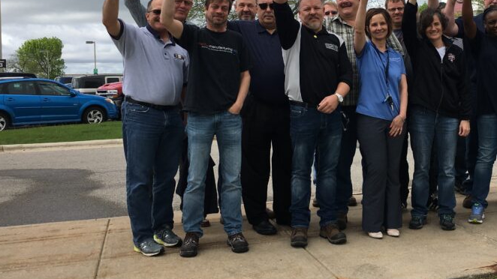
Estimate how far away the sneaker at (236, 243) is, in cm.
448.0
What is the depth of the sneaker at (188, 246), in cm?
449.1
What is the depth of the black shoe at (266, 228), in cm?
490.0
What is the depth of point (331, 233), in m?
4.57
